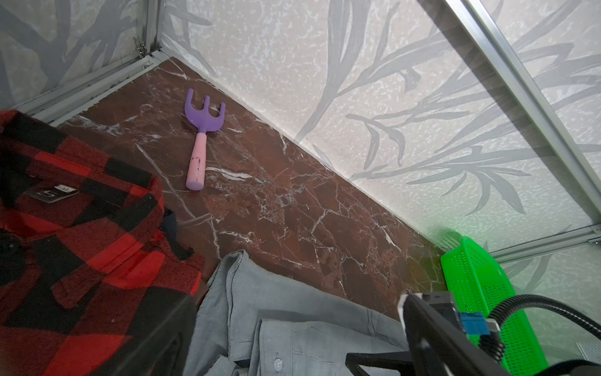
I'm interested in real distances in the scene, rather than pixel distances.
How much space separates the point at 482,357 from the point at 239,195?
0.365 m

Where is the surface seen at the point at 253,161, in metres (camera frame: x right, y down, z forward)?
(-0.097, -0.050, 0.445)

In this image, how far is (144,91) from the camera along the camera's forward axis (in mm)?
377

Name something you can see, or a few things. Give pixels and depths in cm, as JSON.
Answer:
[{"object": "red-and-black plaid shirt", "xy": [75, 247], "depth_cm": 17.7}]

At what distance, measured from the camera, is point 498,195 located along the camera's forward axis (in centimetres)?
60.8

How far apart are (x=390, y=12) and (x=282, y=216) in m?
0.403

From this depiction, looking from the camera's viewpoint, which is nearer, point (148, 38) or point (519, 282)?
point (148, 38)

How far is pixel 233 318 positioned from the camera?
0.272 m

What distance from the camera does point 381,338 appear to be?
399mm

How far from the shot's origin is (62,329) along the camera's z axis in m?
0.156

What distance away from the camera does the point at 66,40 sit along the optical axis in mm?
324

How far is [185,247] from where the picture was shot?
252 millimetres

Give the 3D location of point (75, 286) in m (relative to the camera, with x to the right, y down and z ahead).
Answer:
(-0.178, 0.074, 0.167)

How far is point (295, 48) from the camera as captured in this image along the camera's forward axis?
443mm

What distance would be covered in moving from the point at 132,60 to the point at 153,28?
2.98 inches

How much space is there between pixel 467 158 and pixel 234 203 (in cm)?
58.5

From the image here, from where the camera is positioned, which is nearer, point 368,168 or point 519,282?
point 368,168

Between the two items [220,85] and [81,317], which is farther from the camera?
[220,85]
